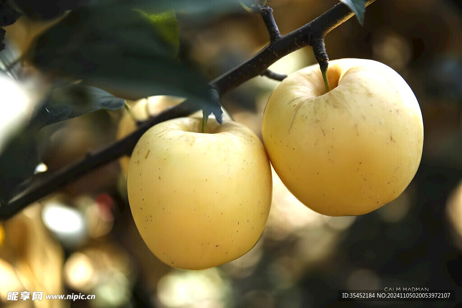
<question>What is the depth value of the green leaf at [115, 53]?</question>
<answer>Approximately 18.3 cm.</answer>
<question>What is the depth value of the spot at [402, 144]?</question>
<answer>Approximately 20.1 cm.</answer>
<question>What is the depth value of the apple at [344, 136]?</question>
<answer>Approximately 19.9 cm.</answer>
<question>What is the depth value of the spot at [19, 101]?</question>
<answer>Approximately 22.7 cm.</answer>
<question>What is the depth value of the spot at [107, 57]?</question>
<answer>Approximately 18.1 cm.</answer>
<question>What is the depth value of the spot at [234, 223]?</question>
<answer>Approximately 21.1 cm.</answer>
